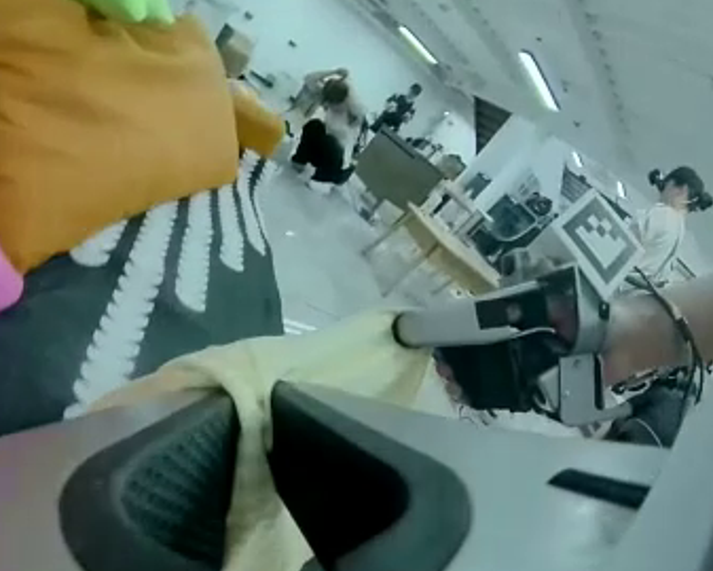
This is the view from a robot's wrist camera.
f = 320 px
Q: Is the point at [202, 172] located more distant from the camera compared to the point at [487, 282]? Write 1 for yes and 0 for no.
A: 0
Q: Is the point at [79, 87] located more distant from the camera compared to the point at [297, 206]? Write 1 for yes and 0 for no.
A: 0
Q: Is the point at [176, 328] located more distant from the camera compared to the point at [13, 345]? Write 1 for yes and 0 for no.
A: 1
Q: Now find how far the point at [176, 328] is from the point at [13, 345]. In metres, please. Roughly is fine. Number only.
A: 0.17
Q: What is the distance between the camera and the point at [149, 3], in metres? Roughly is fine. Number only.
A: 0.31
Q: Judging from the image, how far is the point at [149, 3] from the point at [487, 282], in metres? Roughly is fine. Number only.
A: 2.17
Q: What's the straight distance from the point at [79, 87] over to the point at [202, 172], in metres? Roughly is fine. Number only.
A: 0.27
